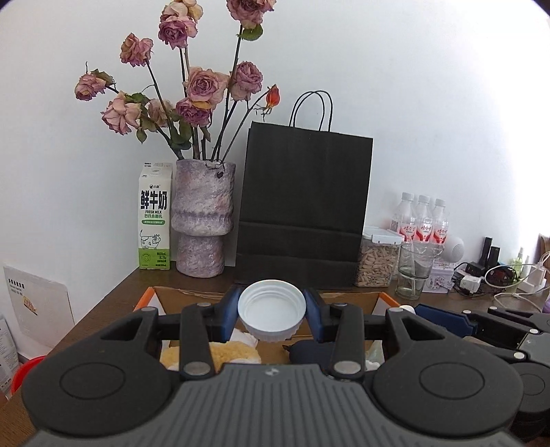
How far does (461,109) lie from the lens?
22.59 inches

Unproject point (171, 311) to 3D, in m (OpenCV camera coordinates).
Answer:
(-0.135, 0.107, 0.309)

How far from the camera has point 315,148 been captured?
48.9 centimetres

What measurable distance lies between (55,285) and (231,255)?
2.141ft

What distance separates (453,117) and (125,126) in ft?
2.755

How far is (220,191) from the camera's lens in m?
0.487

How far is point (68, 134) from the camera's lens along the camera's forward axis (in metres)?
0.531

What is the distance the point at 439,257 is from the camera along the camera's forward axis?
2.037 feet

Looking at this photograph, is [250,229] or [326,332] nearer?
[326,332]

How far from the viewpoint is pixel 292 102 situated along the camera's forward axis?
557 mm

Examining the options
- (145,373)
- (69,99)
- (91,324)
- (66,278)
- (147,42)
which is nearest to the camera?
(145,373)

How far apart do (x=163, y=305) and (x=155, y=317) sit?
246mm

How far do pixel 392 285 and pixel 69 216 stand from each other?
2.971 ft

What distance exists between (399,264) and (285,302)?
0.489m

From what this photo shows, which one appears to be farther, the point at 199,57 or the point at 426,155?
the point at 426,155

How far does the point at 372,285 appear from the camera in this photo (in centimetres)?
55.1

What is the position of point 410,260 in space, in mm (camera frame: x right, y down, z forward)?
(314, 68, 522)

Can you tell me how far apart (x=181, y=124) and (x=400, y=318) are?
20.15 inches

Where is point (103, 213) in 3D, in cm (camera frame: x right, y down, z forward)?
(-45.7, -4.5, 58.7)

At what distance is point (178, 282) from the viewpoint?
0.489m

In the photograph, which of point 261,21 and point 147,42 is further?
point 147,42

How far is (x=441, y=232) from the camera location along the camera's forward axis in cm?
59.8

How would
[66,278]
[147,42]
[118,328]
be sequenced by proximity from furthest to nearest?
1. [66,278]
2. [147,42]
3. [118,328]
